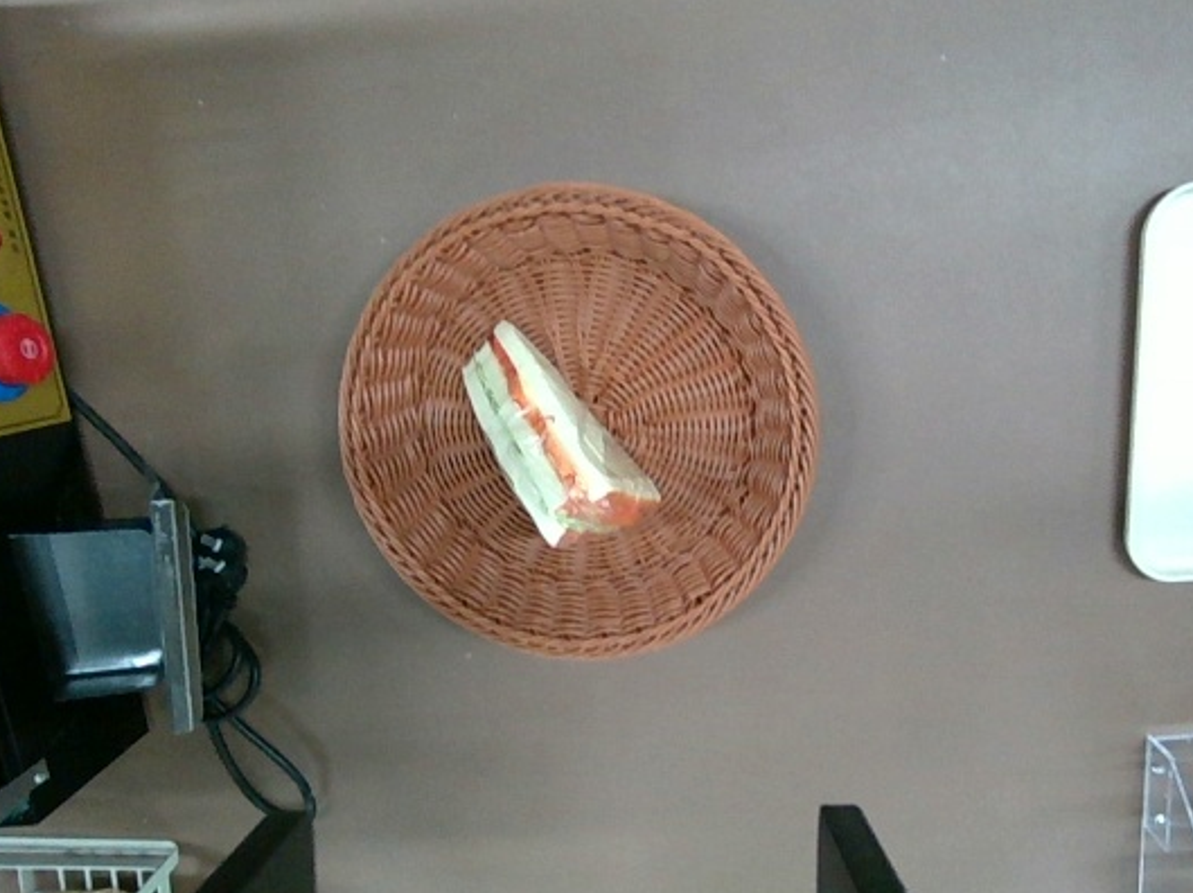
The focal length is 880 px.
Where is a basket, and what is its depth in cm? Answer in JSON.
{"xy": [670, 334], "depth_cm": 56.1}
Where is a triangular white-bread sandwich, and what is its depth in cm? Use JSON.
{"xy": [569, 474], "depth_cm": 47.5}
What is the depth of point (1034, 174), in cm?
55.3
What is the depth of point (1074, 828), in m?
0.657
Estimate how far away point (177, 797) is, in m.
0.656
